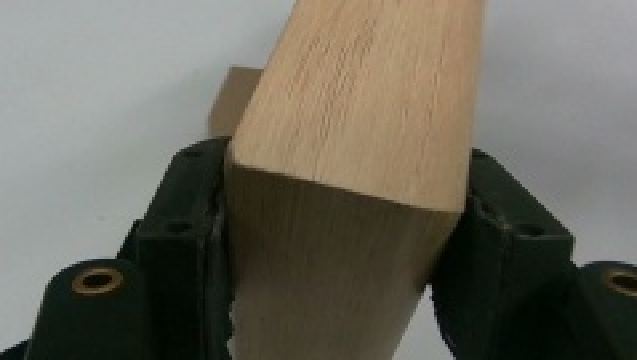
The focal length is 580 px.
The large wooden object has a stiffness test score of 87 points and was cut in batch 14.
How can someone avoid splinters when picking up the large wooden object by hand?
Wear gloves
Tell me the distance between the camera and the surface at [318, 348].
98 mm
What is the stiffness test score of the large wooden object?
87 points
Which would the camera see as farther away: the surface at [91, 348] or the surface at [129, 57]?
the surface at [129, 57]
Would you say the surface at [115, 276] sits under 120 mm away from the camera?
yes
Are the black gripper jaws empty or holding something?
The jaws are holding a piece of wood.
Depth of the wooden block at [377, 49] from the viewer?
91 mm
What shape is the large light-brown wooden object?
A long rectangular block
